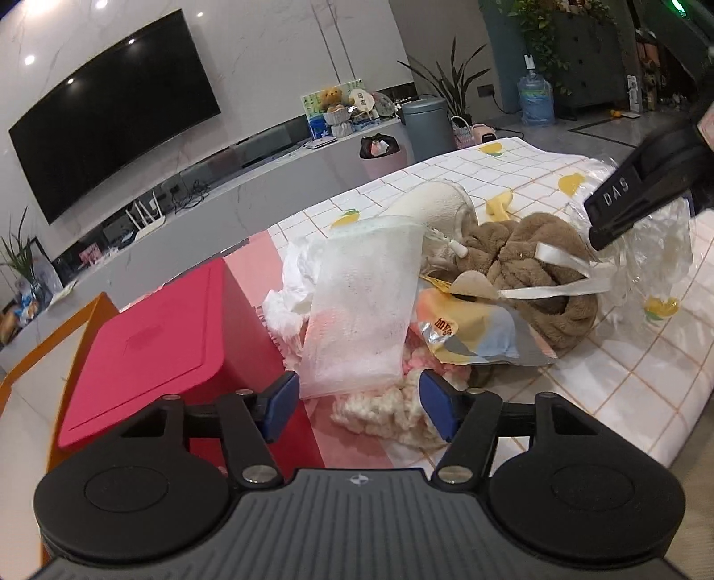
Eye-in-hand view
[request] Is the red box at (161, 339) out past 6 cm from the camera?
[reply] Yes
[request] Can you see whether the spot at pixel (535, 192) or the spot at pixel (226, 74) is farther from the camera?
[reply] spot at pixel (226, 74)
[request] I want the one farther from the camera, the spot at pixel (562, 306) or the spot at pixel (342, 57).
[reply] spot at pixel (342, 57)
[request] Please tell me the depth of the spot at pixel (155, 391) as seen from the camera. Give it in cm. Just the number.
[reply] 12.1
